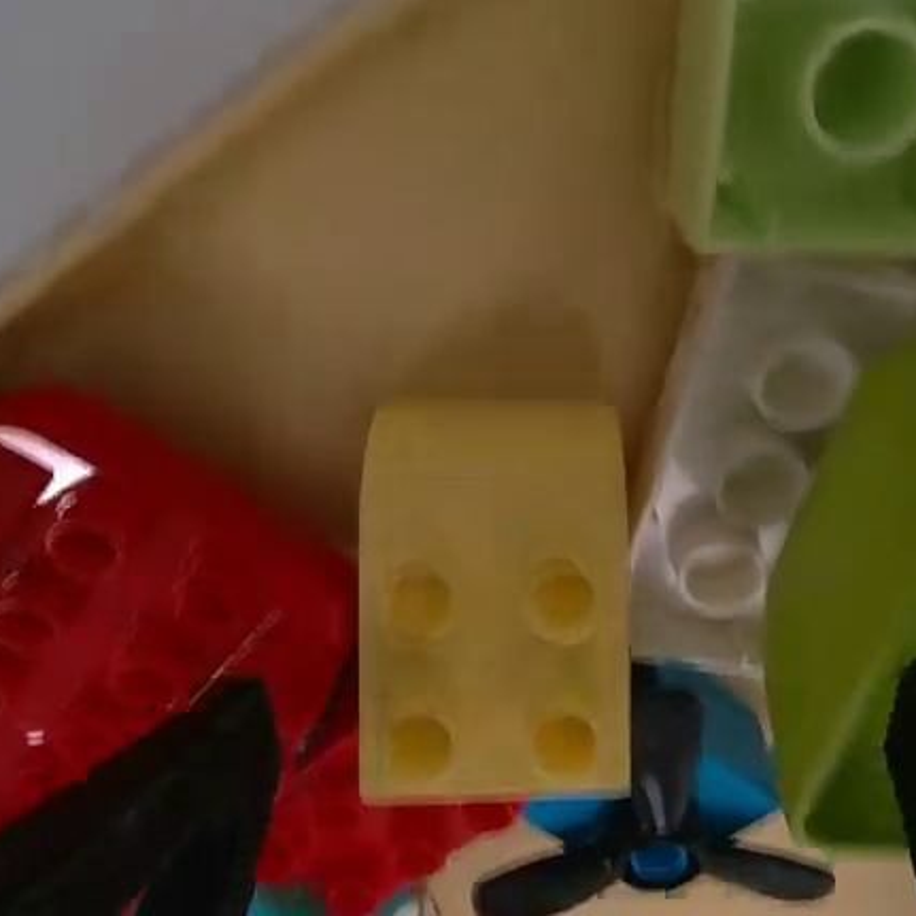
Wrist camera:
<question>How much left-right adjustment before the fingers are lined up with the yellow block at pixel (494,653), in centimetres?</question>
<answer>Left by 1.1 centimetres.</answer>
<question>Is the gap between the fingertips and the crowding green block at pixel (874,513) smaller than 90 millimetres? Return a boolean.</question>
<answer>True</answer>
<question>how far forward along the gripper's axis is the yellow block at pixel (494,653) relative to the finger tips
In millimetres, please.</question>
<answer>Approximately 8 millimetres.</answer>
